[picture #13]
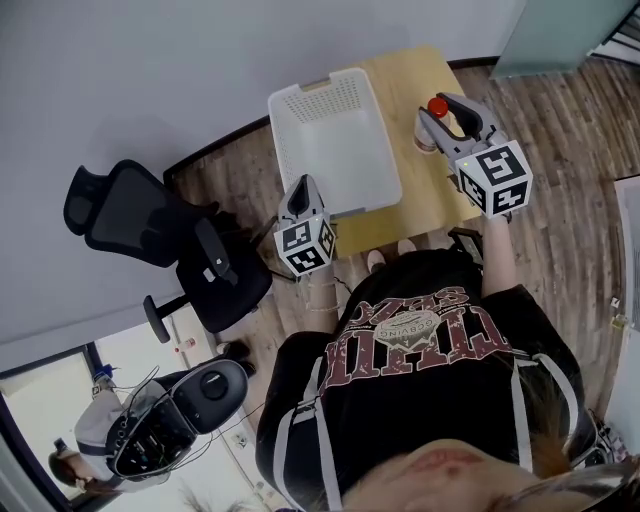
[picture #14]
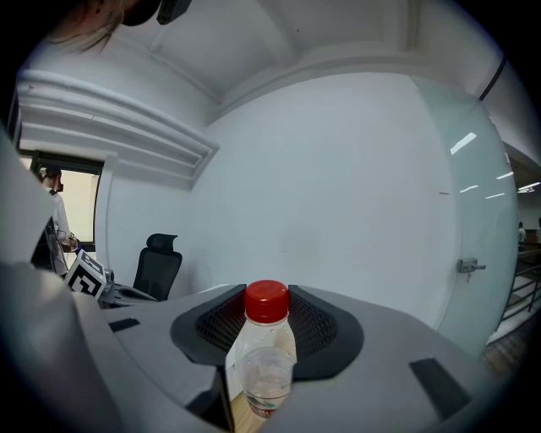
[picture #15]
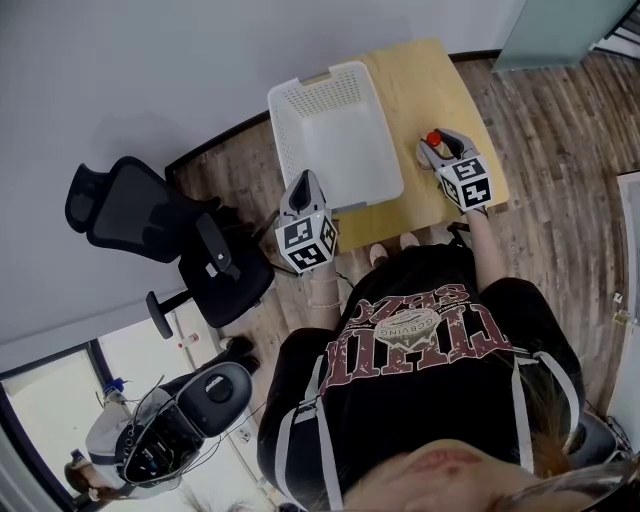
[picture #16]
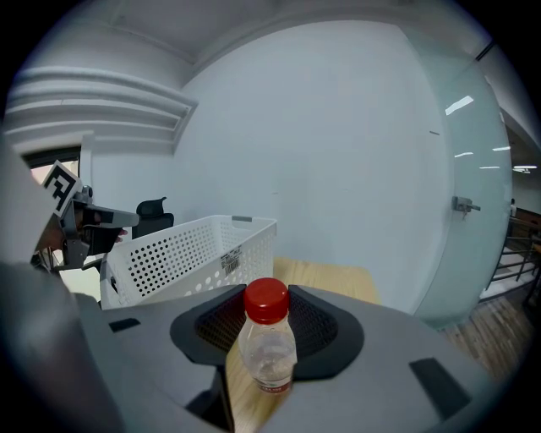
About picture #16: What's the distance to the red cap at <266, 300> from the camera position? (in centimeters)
9.0 centimeters
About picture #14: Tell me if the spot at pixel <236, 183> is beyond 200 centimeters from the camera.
no
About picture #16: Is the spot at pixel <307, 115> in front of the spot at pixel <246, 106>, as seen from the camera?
yes
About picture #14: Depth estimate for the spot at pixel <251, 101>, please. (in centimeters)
109.9 centimeters
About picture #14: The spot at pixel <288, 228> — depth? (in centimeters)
83.6 centimeters
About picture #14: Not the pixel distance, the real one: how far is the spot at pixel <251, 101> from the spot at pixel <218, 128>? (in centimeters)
51.0 centimeters
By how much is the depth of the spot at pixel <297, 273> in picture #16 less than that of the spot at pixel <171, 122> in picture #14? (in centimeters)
31.1 centimeters
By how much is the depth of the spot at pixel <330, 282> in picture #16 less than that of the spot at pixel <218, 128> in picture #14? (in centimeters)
95.0 centimeters
